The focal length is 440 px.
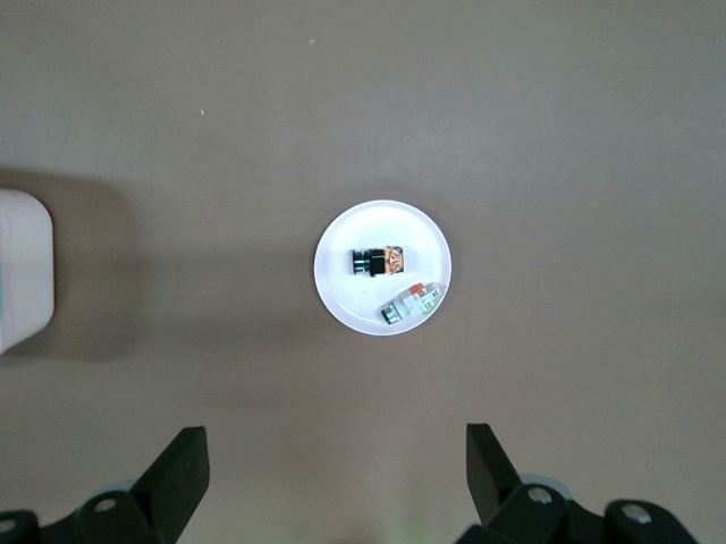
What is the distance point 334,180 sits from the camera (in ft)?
1.93

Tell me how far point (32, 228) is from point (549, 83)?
67.9 centimetres

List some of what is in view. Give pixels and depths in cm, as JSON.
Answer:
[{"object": "switch", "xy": [410, 303], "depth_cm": 59.2}, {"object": "plate", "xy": [339, 283], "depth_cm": 60.4}]

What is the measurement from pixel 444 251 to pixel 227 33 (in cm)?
39.5

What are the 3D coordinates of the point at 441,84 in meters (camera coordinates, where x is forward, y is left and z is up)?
(0.568, -0.099, 0.246)

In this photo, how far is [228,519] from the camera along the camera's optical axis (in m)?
0.67

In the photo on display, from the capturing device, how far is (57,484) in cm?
65.5

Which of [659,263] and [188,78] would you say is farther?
[659,263]

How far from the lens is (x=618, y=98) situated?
574 millimetres

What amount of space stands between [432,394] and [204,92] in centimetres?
51.9

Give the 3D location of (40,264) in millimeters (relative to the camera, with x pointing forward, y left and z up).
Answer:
(553, 414, 12)

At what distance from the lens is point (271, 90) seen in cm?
56.5

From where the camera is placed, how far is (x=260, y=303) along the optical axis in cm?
61.4

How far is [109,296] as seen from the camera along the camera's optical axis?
607 millimetres

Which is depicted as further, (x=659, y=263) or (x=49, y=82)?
(x=659, y=263)

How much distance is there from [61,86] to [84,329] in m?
0.32

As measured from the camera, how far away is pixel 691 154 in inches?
23.16
